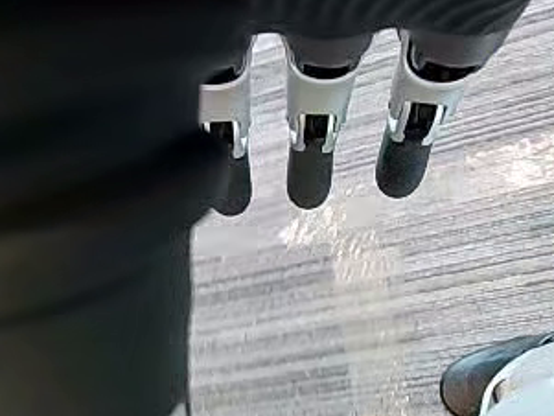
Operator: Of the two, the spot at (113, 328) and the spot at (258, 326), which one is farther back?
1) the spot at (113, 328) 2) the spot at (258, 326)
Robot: 2) the spot at (258, 326)
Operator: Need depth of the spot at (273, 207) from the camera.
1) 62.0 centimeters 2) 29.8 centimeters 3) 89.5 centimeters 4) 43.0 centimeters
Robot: 1) 62.0 centimeters
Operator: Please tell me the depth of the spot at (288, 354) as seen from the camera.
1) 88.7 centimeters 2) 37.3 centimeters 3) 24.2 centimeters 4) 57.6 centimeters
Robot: 4) 57.6 centimeters
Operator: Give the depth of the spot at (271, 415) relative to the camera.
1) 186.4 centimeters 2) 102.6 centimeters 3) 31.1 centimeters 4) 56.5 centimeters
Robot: 4) 56.5 centimeters
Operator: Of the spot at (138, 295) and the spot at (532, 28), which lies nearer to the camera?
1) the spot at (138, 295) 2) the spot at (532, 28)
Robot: 1) the spot at (138, 295)
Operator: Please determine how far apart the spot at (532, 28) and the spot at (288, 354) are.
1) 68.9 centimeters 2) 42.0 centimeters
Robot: 2) 42.0 centimeters
